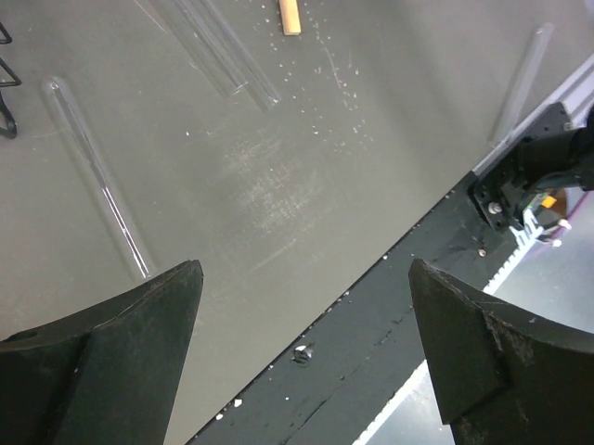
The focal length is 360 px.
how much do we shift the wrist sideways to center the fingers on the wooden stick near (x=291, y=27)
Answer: 1.2 centimeters left
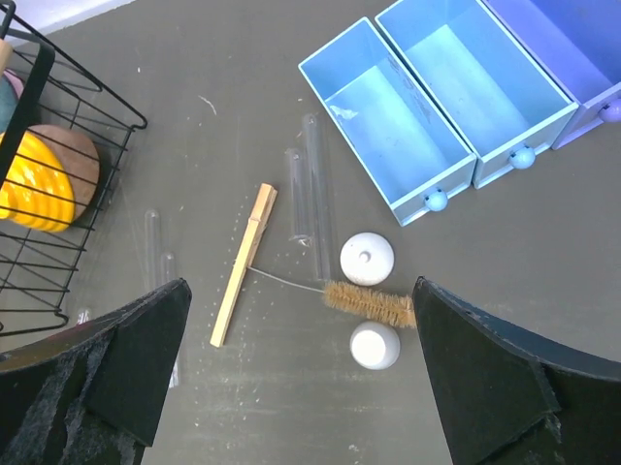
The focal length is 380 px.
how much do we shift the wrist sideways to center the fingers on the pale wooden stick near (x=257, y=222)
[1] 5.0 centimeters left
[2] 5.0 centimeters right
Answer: 1
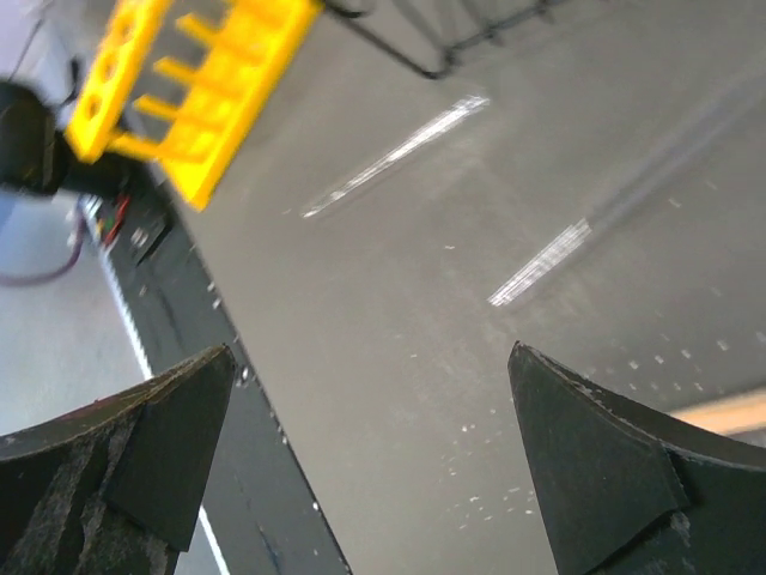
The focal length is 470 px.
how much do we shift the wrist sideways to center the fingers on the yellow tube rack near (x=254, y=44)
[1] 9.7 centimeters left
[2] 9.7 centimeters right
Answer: 1
